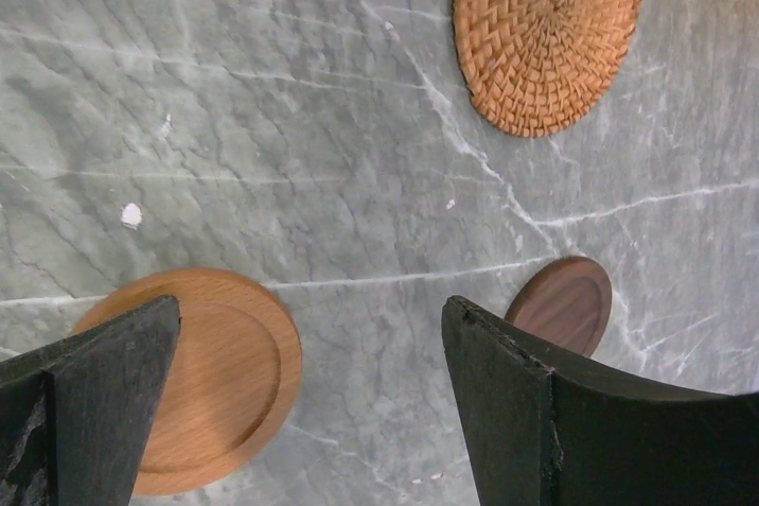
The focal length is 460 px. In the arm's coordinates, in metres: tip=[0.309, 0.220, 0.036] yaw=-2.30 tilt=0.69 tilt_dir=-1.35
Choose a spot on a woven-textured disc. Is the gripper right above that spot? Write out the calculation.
Woven-textured disc: pixel (543, 45)
Where the gripper would land: (276, 275)
Gap right in the image ≈ 0.119 m
Gap up in the image ≈ 0.085 m
Image right, in the arm's axes = (cos(yaw), sin(yaw)) = (cos(-2.30), sin(-2.30)) = (-0.666, -0.746)
Image up, in the arm's axes = (-sin(yaw), cos(yaw)) = (0.746, -0.666)
Move = gap right × image right + gap up × image up = 0.119 × (-0.666, -0.746) + 0.085 × (0.746, -0.666) = (-0.016, -0.145) m
Target = tip + move = (0.309, 0.220) + (-0.016, -0.145) = (0.293, 0.075) m
Length of the move = √((-0.016)² + (-0.145)²) = 0.146 m
Lined up (within 0.02 m)? 0.146 ≥ 0.02, so no
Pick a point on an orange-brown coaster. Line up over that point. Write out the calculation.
Orange-brown coaster: pixel (233, 379)
Where the gripper would land: (276, 275)
Gap right in the image ≈ -0.021 m
Gap up in the image ≈ -0.035 m
Image right, in the arm's axes = (cos(yaw), sin(yaw)) = (cos(-2.30), sin(-2.30)) = (-0.666, -0.746)
Image up, in the arm's axes = (-sin(yaw), cos(yaw)) = (0.746, -0.666)
Move = gap right × image right + gap up × image up = -0.021 × (-0.666, -0.746) + (-0.035) × (0.746, -0.666) = (-0.012, 0.039) m
Target = tip + move = (0.309, 0.220) + (-0.012, 0.039) = (0.297, 0.259) m
Length of the move = √((-0.012)² + 0.039²) = 0.041 m
Lined up already (within 0.02 m)? 0.041 ≥ 0.02, so no
